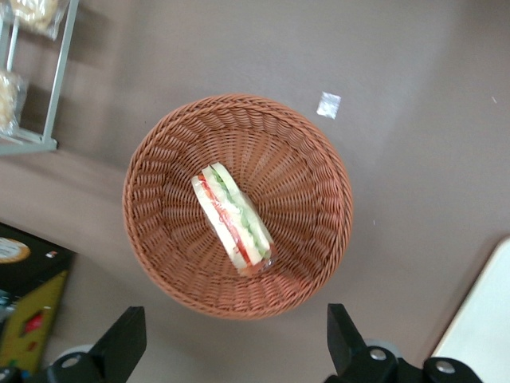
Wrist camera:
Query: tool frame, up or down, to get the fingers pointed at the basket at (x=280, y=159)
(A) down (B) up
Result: (B) up
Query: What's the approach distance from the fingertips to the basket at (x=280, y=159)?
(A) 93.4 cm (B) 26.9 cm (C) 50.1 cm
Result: (B) 26.9 cm
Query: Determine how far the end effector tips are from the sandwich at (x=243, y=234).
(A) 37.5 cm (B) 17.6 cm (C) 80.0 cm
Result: (B) 17.6 cm
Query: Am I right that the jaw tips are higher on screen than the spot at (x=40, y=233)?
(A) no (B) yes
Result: (A) no
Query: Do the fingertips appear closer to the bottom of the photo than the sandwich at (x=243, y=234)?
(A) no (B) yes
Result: (B) yes
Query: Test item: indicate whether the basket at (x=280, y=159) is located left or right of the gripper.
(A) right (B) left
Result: (A) right
